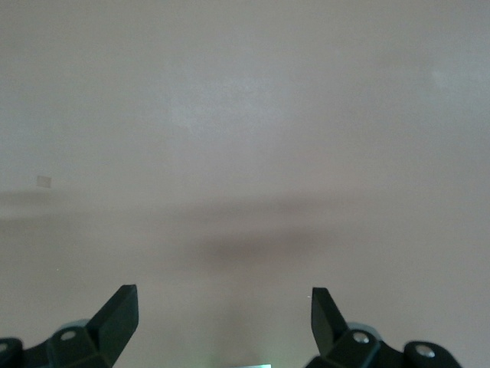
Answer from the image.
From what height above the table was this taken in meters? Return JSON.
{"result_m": 0.623}
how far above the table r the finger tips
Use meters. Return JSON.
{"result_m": 0.469}
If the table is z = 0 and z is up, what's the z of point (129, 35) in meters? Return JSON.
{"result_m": 0.000}
